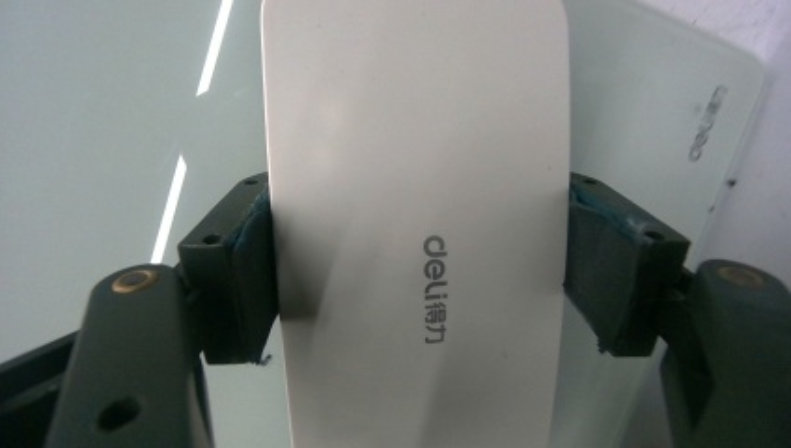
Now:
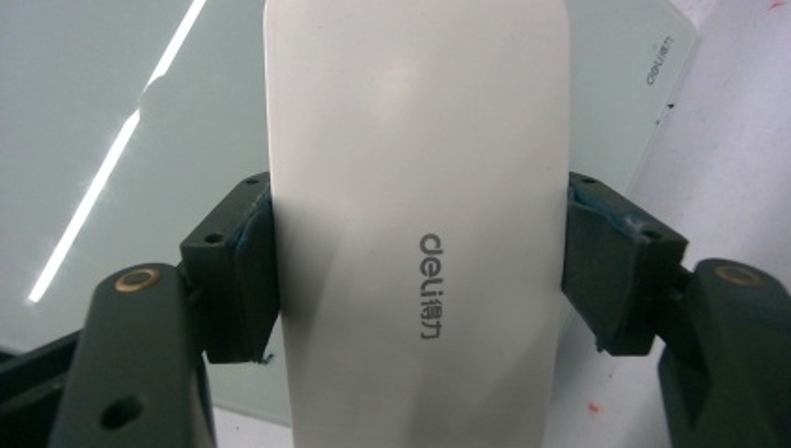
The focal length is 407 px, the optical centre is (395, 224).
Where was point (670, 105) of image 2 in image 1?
[730, 182]
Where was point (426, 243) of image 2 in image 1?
moved
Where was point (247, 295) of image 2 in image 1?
on the gripper
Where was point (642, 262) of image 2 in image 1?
on the gripper
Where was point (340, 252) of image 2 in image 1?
moved
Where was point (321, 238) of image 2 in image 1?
moved
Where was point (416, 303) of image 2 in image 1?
moved
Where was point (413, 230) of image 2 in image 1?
moved
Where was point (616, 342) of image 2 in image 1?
on the gripper
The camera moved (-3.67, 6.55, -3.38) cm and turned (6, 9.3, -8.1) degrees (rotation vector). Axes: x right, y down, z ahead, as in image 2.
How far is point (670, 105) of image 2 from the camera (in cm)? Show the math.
Same point in image 1: (730, 182)
Lens distortion: small
Corrected for the turn = (730, 182) rotated by (-6, -9.3, 8.1) degrees = (631, 265)
Disparity in y = 265 - 105 = 160 px
Pixels from centre = 265 - 224 = 41 px
Depth = (focal length * move down - pixels from centre * move ahead) / disparity = (407 * 6.55 - 41 * (-3.38)) / 160 = (2665.85 - (-138.58)) / 160 = 2804.43 / 160 = 17.5 cm
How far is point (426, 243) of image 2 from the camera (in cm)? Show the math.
Same point in image 1: it moved, so can't triangulate
Depth by eye: about 9.3 cm
